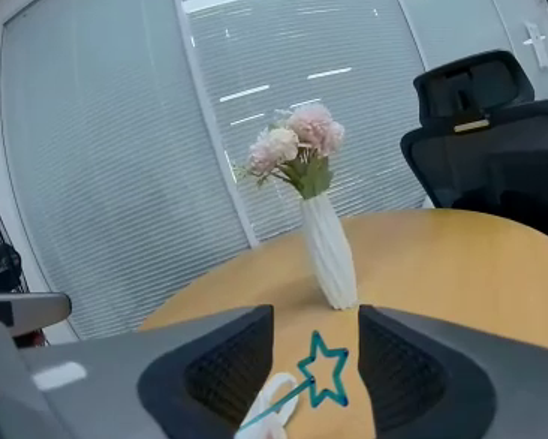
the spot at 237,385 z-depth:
8.7 centimeters
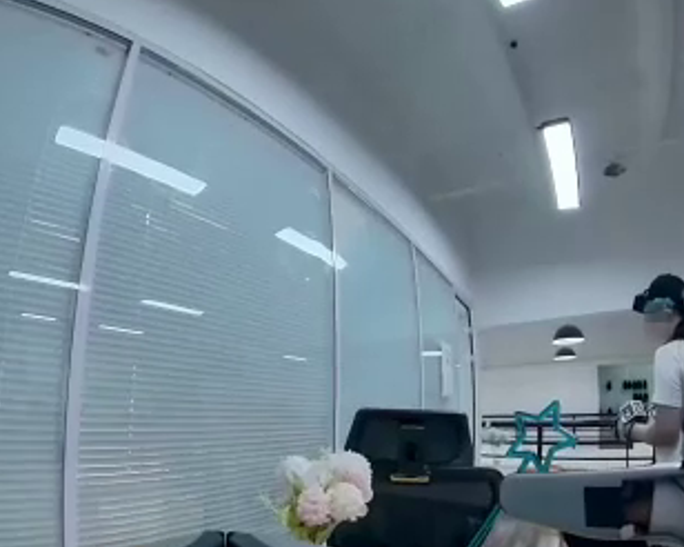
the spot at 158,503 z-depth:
65.0 centimeters
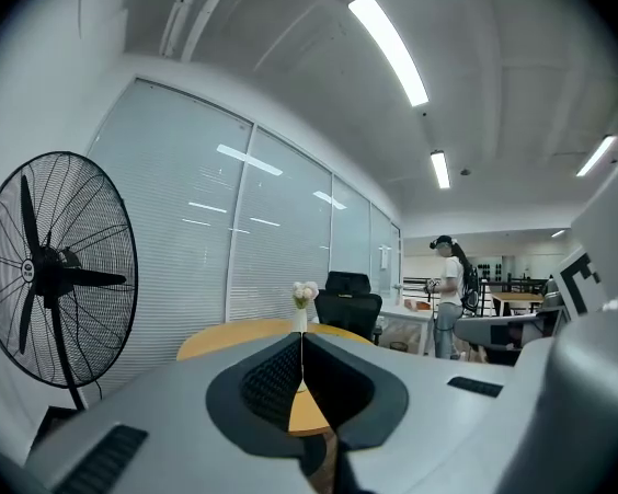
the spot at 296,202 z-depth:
160.1 centimeters
